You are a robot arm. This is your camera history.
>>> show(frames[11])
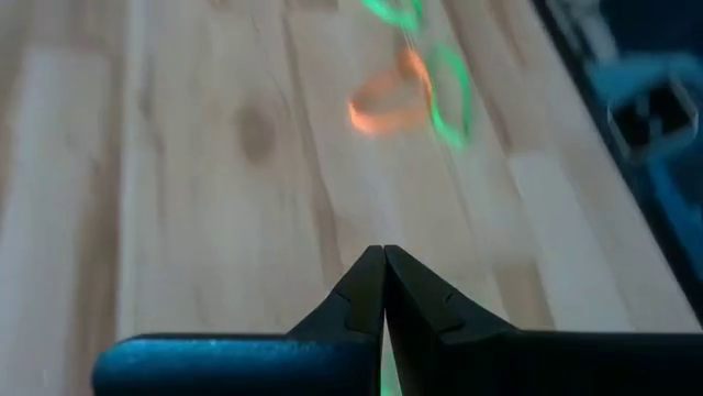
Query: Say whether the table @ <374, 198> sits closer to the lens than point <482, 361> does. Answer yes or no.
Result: no
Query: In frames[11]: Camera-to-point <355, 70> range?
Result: 9.1 inches
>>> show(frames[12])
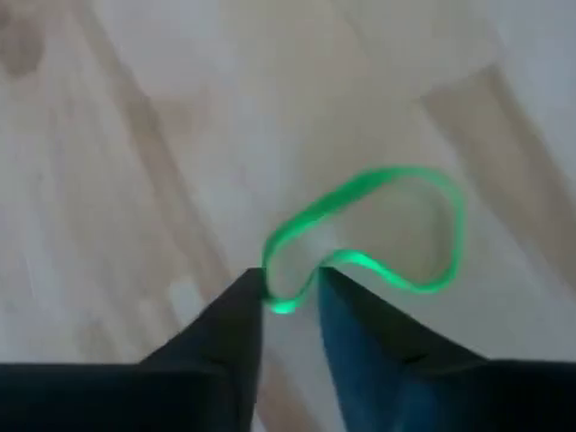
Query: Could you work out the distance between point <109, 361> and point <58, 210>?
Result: 2.0 inches
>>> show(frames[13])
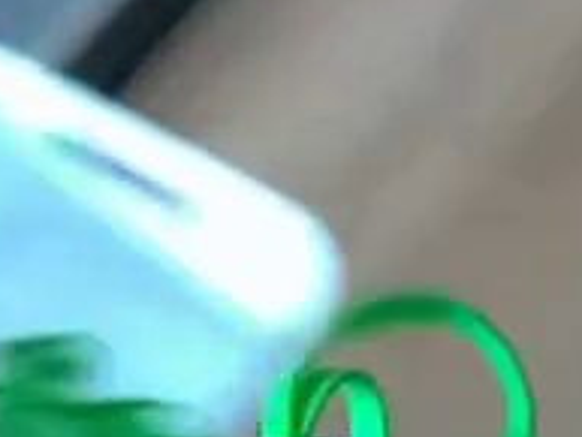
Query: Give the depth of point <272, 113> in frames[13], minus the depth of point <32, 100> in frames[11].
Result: 6.5 inches
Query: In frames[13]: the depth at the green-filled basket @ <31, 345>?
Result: 11.5 inches
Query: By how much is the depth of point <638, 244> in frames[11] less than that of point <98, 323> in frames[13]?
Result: 2.4 inches
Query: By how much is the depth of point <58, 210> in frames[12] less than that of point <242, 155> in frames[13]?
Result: 8.2 inches
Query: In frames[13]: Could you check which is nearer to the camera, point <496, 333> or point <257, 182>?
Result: point <496, 333>
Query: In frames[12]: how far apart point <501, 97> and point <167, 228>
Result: 4.7 inches
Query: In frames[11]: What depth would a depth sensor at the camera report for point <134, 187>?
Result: 6.6 inches
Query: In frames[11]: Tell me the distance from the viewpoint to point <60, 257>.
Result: 5.8 inches
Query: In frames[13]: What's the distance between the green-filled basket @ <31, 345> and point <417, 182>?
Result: 5.1 inches
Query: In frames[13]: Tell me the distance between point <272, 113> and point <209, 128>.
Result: 0.9 inches
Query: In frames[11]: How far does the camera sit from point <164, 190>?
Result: 6.7 inches
